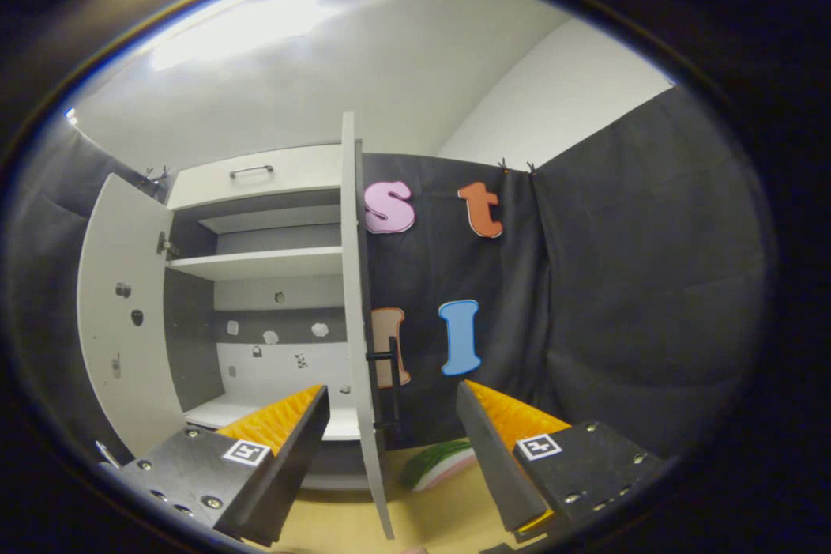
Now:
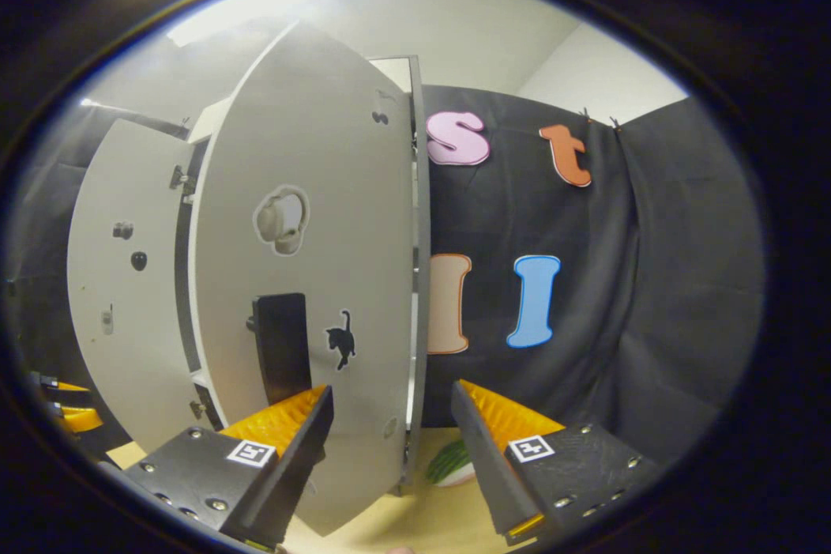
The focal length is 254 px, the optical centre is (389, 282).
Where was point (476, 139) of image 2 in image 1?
[404, 207]
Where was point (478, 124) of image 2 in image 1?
[406, 192]
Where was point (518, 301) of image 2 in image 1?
[446, 339]
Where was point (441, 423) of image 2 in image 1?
[399, 446]
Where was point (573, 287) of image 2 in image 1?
[494, 321]
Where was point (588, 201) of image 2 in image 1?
[500, 248]
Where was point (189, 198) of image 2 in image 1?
[172, 263]
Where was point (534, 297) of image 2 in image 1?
[459, 334]
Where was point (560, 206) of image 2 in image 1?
[475, 257]
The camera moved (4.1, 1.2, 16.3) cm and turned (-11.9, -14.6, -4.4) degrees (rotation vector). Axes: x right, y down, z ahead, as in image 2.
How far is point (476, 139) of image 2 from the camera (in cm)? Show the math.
Match in image 1: (404, 207)
Lens distortion: too large to triangulate
Depth by eye ~ 66.9 cm
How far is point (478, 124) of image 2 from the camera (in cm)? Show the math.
Match in image 1: (406, 192)
Lens distortion: too large to triangulate
Depth by eye ~ 66.8 cm
